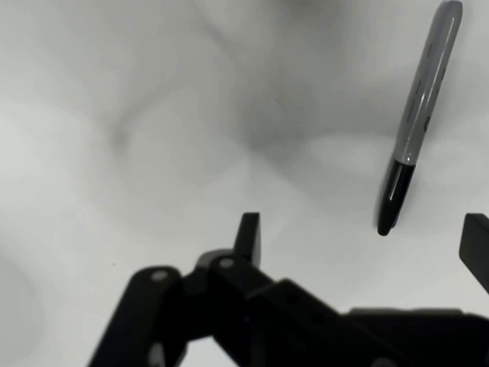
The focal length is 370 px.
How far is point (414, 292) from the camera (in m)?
0.271
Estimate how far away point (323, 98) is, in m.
0.217
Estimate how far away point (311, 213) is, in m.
0.248
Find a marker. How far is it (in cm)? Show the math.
Position in the image: (416, 117)
Edge pixels: (403, 112), (429, 120)
Size in the image = √((429 − 403)² + (120 − 112)²) = 27 px
Physical size ≈ 1.6 cm
Depth = focal length × physical size ÷ size in the image = 370 × 1.6 ÷ 27 = 21.9 cm
